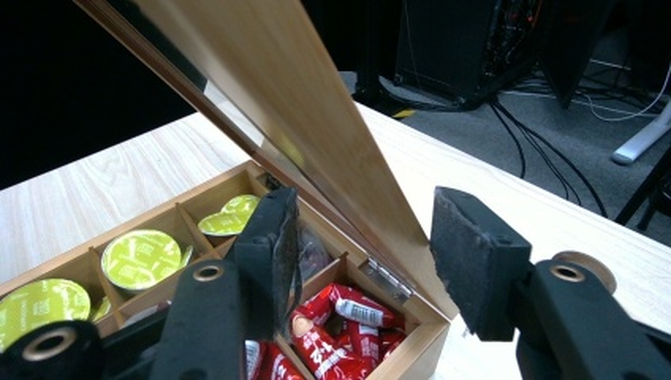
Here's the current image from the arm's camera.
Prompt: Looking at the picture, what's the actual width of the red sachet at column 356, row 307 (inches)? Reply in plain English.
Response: 0.6 inches

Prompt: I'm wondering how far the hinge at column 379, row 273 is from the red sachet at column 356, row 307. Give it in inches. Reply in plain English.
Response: The distance is about 1.1 inches.

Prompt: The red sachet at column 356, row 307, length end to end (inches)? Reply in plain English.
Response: around 1.9 inches

